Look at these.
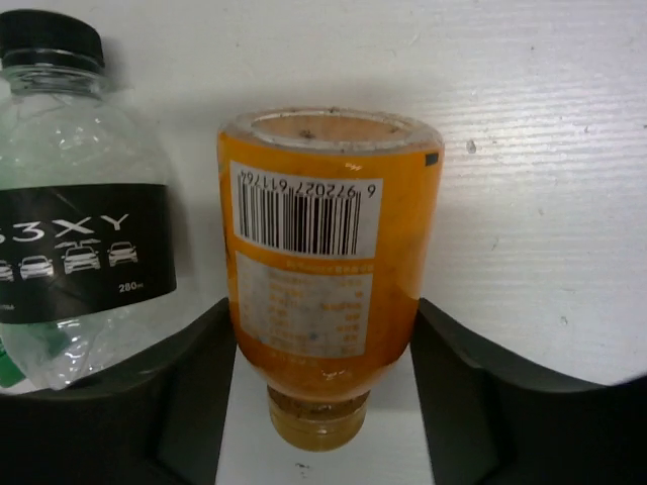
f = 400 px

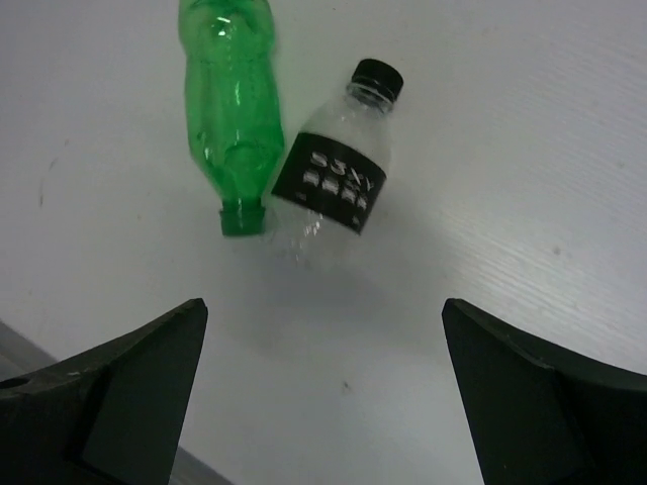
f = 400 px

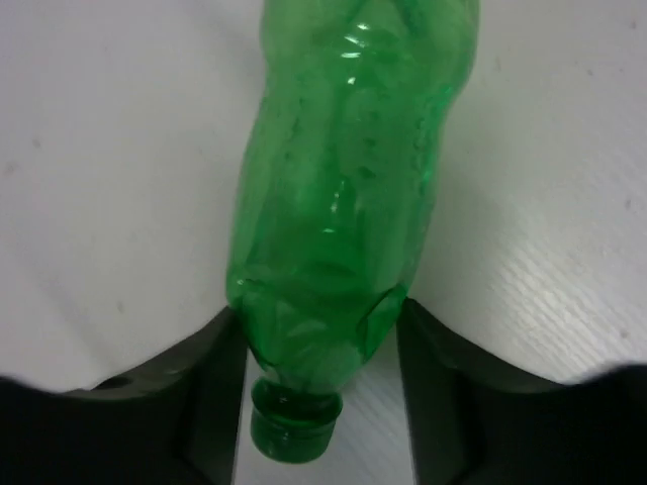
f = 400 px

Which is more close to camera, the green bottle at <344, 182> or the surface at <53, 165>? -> The green bottle at <344, 182> is nearer the lens.
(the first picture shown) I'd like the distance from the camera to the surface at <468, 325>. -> The depth is 165 mm.
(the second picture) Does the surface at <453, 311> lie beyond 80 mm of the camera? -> Yes.
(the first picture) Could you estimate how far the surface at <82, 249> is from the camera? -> The surface at <82, 249> sits about 127 mm away.
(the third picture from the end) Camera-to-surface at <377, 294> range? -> 100 mm from the camera.
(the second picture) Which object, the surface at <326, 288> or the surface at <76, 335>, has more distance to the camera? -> The surface at <76, 335> lies farther out.
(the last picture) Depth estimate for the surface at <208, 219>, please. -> About 173 mm from the camera.
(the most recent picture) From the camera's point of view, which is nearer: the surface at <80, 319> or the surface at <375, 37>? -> I'd say the surface at <375, 37>.
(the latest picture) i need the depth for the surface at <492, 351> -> Estimated at 146 mm.
